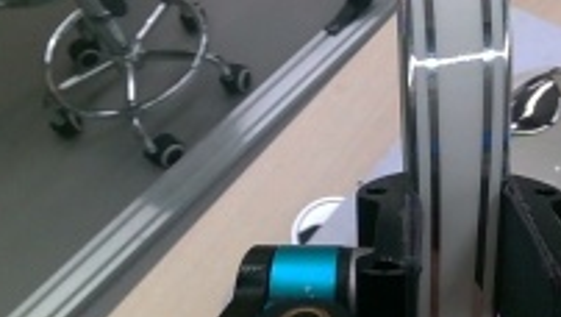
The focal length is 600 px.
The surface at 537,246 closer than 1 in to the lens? no
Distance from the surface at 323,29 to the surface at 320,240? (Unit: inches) 40.2
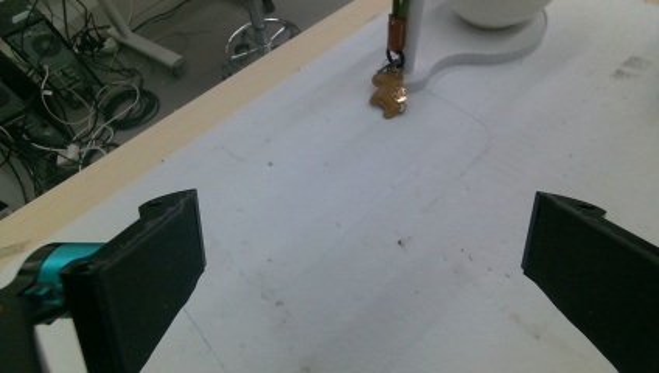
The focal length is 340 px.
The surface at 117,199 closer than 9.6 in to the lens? no
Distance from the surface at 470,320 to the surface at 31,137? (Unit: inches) 61.2
